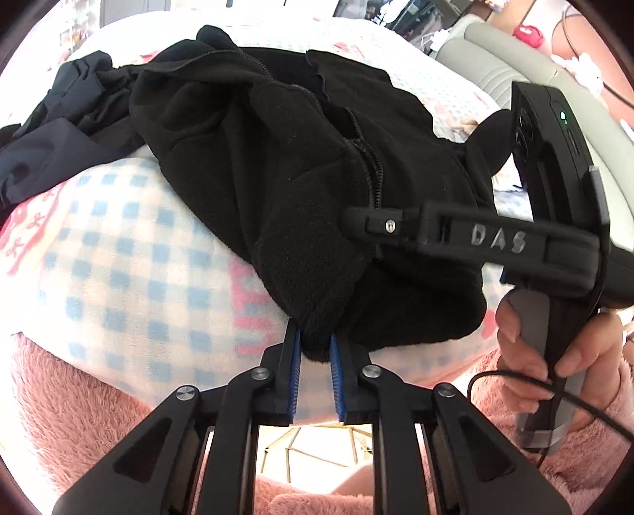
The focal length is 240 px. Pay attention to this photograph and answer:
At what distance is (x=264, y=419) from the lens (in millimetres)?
68

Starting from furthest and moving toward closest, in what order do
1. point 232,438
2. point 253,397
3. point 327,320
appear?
point 327,320
point 253,397
point 232,438

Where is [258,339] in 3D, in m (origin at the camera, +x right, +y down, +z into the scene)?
(-0.034, 0.048, 0.146)

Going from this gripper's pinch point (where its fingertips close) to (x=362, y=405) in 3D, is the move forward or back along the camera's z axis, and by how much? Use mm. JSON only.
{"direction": "back", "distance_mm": 58}

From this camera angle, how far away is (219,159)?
166mm

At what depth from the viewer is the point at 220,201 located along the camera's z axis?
164 millimetres

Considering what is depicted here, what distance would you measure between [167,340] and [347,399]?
0.375 ft

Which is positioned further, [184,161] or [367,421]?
[184,161]

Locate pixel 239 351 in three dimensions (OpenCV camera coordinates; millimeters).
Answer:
(-46, 55, 140)

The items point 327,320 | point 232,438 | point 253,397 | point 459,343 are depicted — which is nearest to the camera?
point 232,438

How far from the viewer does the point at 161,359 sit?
0.12m

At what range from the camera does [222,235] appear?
0.16 meters

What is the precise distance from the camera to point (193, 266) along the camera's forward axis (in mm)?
150

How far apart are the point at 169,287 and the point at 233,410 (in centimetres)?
10.7

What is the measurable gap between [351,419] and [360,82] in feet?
1.25

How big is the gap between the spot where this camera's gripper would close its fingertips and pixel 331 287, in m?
0.02

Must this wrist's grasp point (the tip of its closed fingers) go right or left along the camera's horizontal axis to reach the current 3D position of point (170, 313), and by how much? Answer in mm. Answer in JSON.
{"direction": "left", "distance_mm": 90}

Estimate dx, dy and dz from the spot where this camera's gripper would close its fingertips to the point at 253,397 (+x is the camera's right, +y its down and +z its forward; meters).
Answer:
(-0.020, 0.010, -0.059)

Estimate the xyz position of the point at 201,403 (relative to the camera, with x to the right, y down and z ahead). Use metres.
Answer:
(-0.040, 0.050, 0.070)

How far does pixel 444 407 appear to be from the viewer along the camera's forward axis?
0.06 m

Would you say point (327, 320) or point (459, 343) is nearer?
point (327, 320)

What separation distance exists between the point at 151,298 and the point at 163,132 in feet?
0.48

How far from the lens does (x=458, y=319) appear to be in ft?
0.53

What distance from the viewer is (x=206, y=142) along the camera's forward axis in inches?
6.55

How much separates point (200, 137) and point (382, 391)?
20.8 cm

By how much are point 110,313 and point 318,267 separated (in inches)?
5.50
